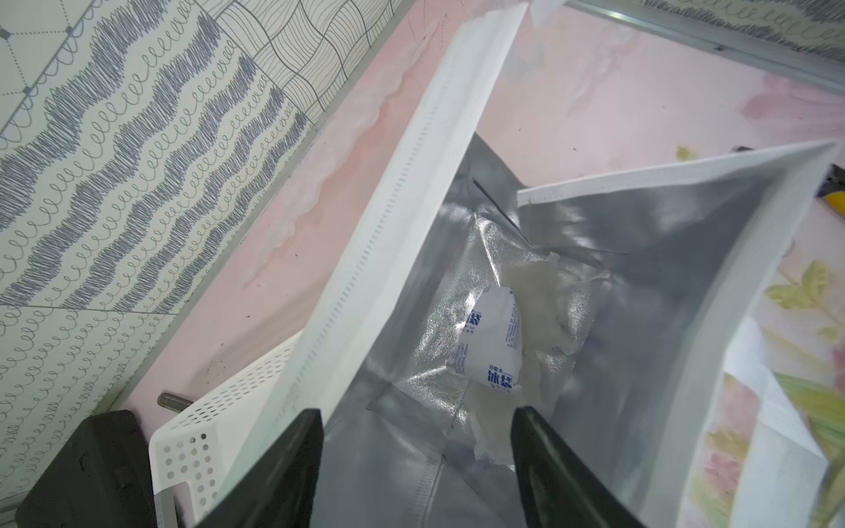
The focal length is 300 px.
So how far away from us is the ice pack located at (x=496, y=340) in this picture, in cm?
That's 29.6 cm.
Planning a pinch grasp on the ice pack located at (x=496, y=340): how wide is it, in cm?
Roughly 6.1 cm.
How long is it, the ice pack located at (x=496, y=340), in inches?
Maybe 3.6 in.
